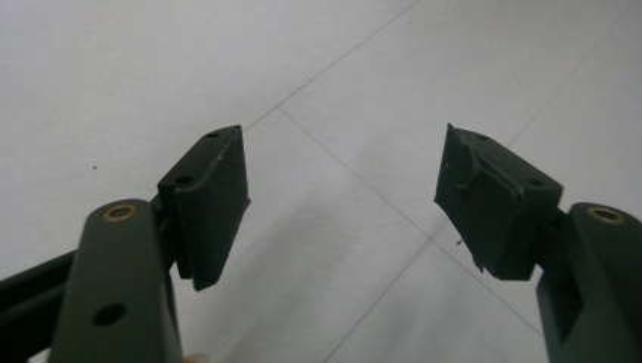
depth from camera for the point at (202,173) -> About 7.8 cm from the camera.
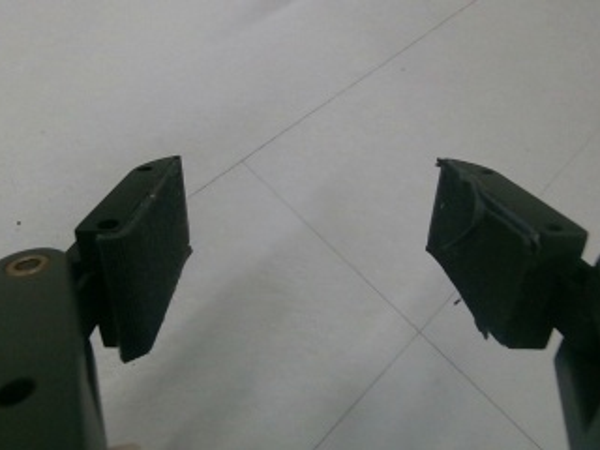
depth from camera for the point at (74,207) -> About 14.7 cm from the camera.
